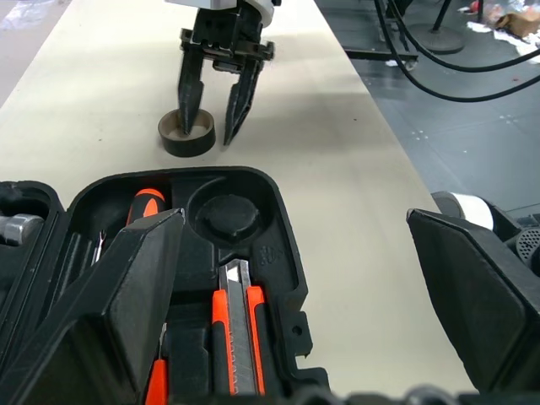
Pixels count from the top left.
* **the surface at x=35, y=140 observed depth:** 30 cm
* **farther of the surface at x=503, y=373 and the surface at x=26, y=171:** the surface at x=26, y=171
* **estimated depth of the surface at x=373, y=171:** 28 cm
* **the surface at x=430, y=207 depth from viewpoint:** 25 cm
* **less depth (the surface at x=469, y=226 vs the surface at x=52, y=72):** the surface at x=469, y=226
